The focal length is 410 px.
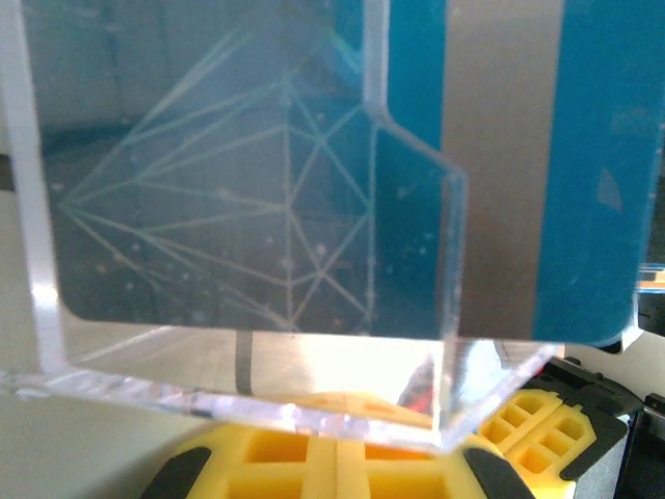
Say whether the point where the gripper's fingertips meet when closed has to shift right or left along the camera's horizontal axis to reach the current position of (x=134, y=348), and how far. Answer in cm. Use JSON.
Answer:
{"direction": "left", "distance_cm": 2.9}

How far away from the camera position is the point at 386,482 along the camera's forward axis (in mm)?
57

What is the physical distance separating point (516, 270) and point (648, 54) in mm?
19

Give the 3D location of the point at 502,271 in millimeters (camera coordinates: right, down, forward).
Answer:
(16, 2, 37)

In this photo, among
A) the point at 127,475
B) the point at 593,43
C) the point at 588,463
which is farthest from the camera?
the point at 588,463

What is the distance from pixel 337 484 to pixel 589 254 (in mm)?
42

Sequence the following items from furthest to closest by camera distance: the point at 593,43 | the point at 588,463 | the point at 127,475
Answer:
the point at 588,463
the point at 127,475
the point at 593,43

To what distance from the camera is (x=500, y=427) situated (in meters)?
0.185

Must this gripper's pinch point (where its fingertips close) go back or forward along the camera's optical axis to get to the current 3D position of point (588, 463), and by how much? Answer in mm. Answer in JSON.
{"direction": "forward", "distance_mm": 66}

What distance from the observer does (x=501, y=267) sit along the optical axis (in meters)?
0.037

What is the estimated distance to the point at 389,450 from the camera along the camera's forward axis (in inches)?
2.82

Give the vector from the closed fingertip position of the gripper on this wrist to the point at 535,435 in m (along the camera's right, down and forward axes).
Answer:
(0.087, 0.045, 0.082)

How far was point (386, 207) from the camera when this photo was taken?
0.121 feet

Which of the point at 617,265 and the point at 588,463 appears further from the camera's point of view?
the point at 588,463

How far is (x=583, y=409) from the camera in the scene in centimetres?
18.4

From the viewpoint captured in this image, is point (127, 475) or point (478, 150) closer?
point (478, 150)

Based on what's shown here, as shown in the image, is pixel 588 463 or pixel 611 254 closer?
pixel 611 254

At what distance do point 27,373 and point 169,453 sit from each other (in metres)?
0.027

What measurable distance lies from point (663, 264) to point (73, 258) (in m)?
0.206

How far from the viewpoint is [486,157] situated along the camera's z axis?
0.035m

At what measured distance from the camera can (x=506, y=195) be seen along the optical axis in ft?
0.117

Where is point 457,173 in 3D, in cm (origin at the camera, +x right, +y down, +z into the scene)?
(1.1, -0.7, 3.5)

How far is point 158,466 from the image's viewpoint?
64 millimetres

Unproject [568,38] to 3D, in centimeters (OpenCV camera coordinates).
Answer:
(1.9, -1.7, 3.2)

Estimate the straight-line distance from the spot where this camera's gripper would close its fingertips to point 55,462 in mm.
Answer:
56
